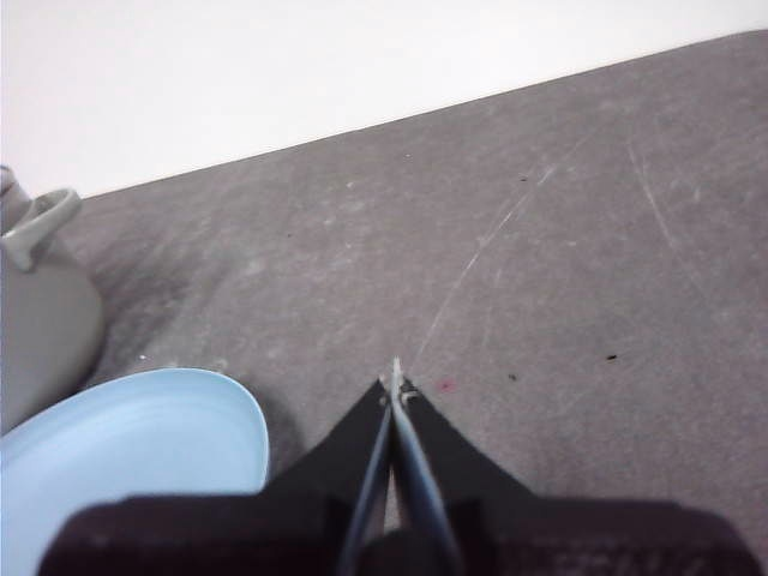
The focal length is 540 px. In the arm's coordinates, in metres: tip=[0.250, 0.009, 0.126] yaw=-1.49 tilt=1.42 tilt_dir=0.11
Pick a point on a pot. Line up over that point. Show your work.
Pot: pixel (52, 303)
Spot straight below the gripper: below the image
Error right in the image ≈ -0.237 m
Error up in the image ≈ 0.199 m
Image right, in the arm's axes = (cos(yaw), sin(yaw)) = (cos(-1.49), sin(-1.49)) = (0.081, -0.997)
Image up, in the arm's axes = (-sin(yaw), cos(yaw)) = (0.997, 0.081)
Move = error right · image right + error up · image up = -0.237 · (0.081, -0.997) + 0.199 · (0.997, 0.081) = (0.179, 0.252) m
New position = tip + move = (0.250, 0.009) + (0.179, 0.252) = (0.429, 0.261) m
Length of the move = √(0.179² + 0.252²) = 0.309 m
Lined up already (within 0.02 m)? 0.309 ≥ 0.02, so no
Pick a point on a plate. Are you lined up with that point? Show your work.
Plate: pixel (174, 431)
Spot straight below the gripper: below the image
Error right in the image ≈ -0.157 m
Error up in the image ≈ 0.132 m
Image right, in the arm's axes = (cos(yaw), sin(yaw)) = (cos(-1.49), sin(-1.49)) = (0.081, -0.997)
Image up, in the arm's axes = (-sin(yaw), cos(yaw)) = (0.997, 0.081)
Move = error right · image right + error up · image up = -0.157 · (0.081, -0.997) + 0.132 · (0.997, 0.081) = (0.119, 0.167) m
New position = tip + move = (0.250, 0.009) + (0.119, 0.167) = (0.369, 0.176) m
Length of the move = √(0.119² + 0.167²) = 0.205 m
Lined up (within 0.02 m)? 0.205 ≥ 0.02, so no
